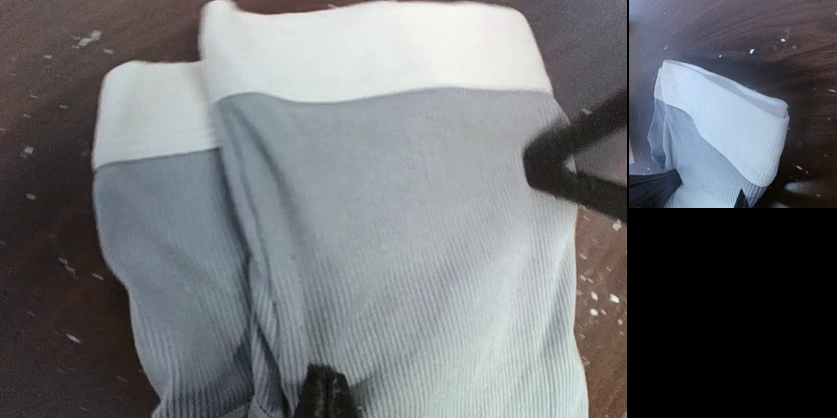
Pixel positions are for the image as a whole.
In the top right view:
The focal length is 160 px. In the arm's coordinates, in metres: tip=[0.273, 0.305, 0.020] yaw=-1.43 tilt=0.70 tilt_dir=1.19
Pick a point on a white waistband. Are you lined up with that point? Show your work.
White waistband: pixel (736, 125)
Where the gripper would land if lowered straight down: (759, 188)
Error right in the image ≈ -0.011 m
Error up in the image ≈ 0.045 m
Image right, in the arm's axes = (cos(yaw), sin(yaw)) = (cos(-1.43), sin(-1.43)) = (0.140, -0.990)
Image up, in the arm's axes = (-sin(yaw), cos(yaw)) = (0.990, 0.140)
Move = error right · image right + error up · image up = -0.011 · (0.140, -0.990) + 0.045 · (0.990, 0.140) = (0.043, 0.017) m
Goal = tip + move = (0.273, 0.305) + (0.043, 0.017) = (0.316, 0.322) m
Distance to move = √(0.043² + 0.017²) = 0.046 m
Lined up (within 0.02 m)? 0.046 ≥ 0.02, so no
